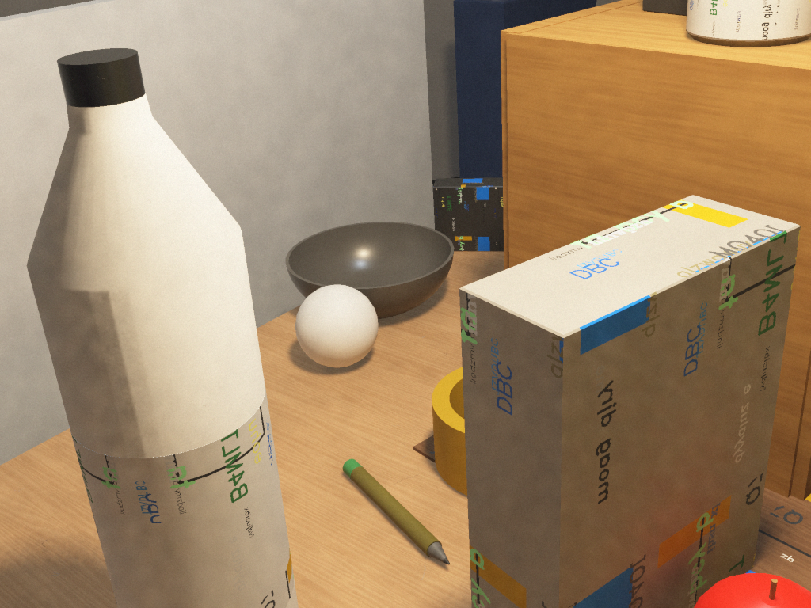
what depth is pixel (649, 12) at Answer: 64.2 centimeters.
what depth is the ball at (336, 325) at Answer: 71.0 centimeters.
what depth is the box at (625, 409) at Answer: 38.4 centimeters.
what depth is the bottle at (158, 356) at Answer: 36.4 centimeters.
